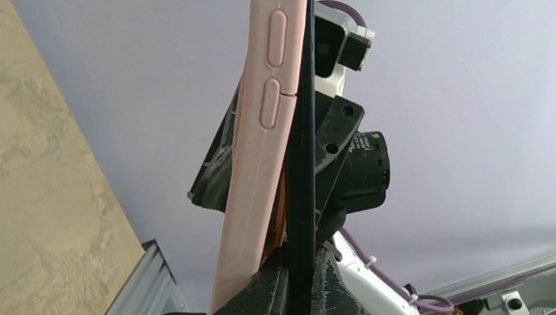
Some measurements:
Would you say point (79, 187) or point (183, 284) is farther from the camera?
(A) point (79, 187) (B) point (183, 284)
B
Determine the distance from point (482, 213) to point (28, 225).
(A) 7.3 in (B) 18.4 in (C) 29.1 in (D) 11.6 in
C
Find the distance between point (497, 14) and the camera.
(A) 16.5 in (B) 27.3 in (C) 10.0 in (D) 45.2 in
B
Camera-to-point (552, 11) range?
(A) 7.5 in (B) 11.5 in (C) 27.1 in (D) 17.7 in
C
In this photo, does point (28, 225) lie less than 40 in from the point the shot was taken from?
(A) Yes (B) No
A
Checking: how far is point (183, 284) from point (497, 14)?
(A) 14.1 in (B) 30.1 in (C) 64.2 in
B
depth of point (435, 284)
(A) 31.7 in (B) 20.8 in
A
